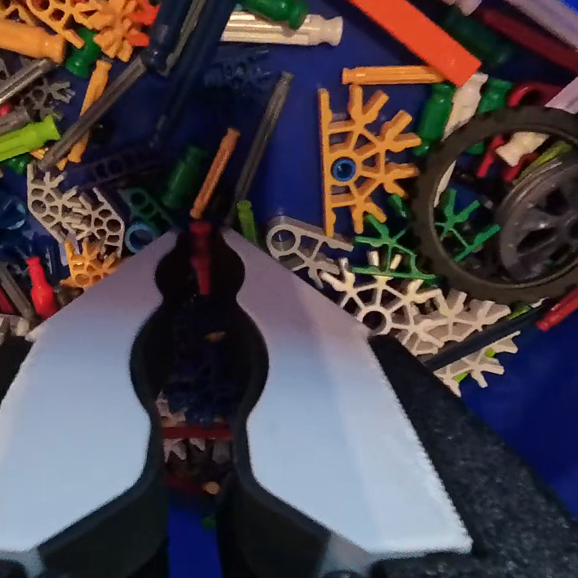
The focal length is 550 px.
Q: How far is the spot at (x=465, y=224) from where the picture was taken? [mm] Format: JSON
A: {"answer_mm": 153}
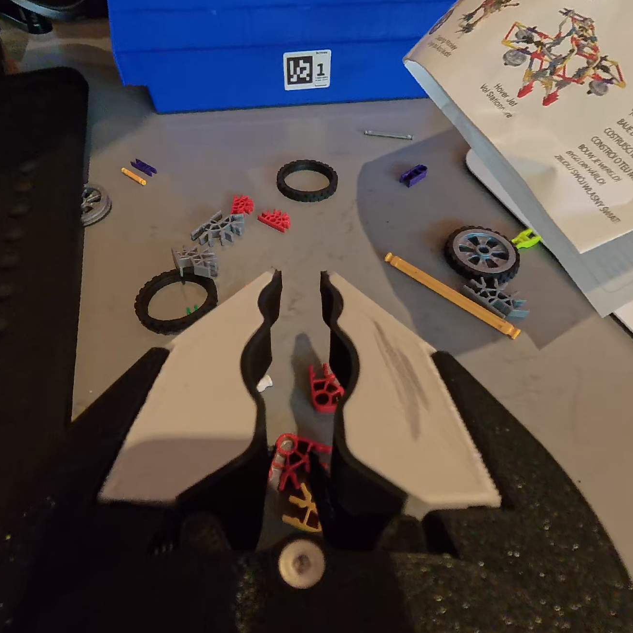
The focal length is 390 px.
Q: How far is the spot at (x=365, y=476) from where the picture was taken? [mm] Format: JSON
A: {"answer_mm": 70}
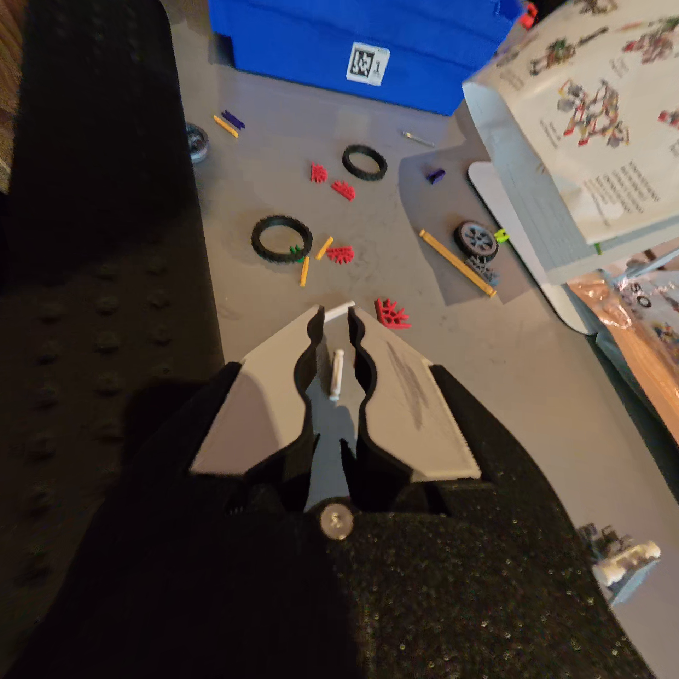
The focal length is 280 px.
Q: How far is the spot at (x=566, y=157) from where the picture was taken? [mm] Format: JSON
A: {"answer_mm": 157}
